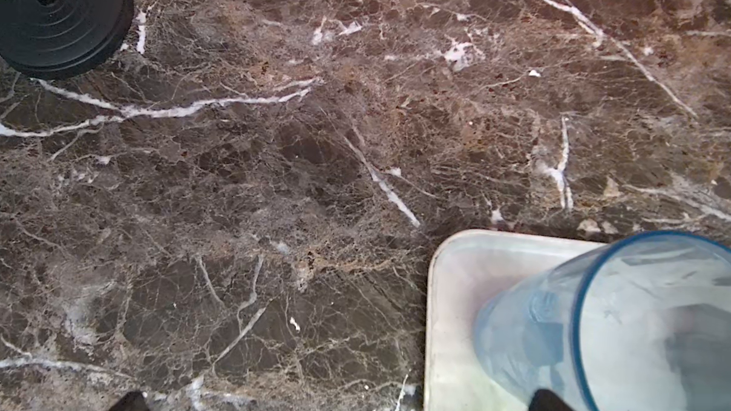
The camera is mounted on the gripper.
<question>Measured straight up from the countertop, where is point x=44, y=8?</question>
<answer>22 millimeters</answer>
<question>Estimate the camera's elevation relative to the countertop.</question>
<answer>290 millimeters</answer>
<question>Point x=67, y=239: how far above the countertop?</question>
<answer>0 millimeters</answer>
